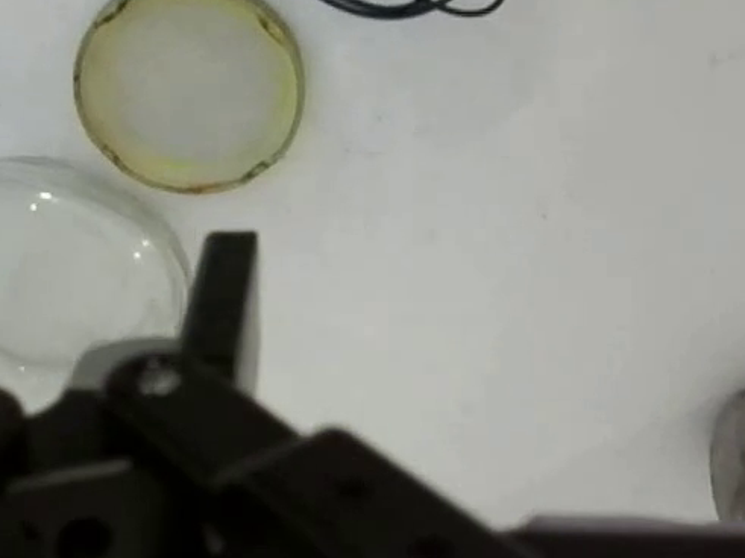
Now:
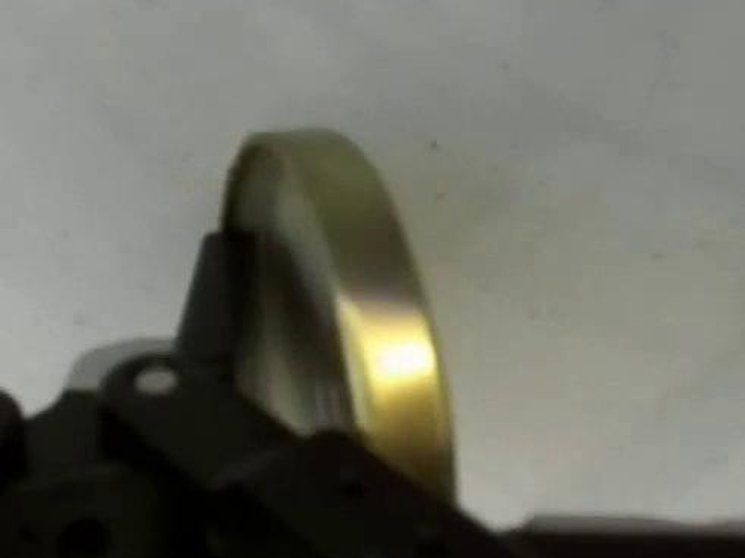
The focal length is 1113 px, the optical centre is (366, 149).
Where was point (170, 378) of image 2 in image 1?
on the gripper
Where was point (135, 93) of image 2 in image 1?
out of view
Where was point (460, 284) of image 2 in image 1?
[203, 133]
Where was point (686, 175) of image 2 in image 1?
[319, 109]
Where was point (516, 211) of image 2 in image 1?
[240, 103]
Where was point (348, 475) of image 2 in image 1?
on the gripper
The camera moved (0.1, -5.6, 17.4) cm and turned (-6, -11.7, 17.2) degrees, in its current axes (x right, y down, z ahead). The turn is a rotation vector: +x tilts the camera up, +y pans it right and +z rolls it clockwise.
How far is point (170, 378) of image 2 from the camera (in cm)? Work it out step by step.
In image 1: it moves with the camera, so can't triangulate
Depth ≈ 11.3 cm
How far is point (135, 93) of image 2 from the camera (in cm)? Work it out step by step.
In image 1: out of view, so can't triangulate
Depth ≈ 14.9 cm
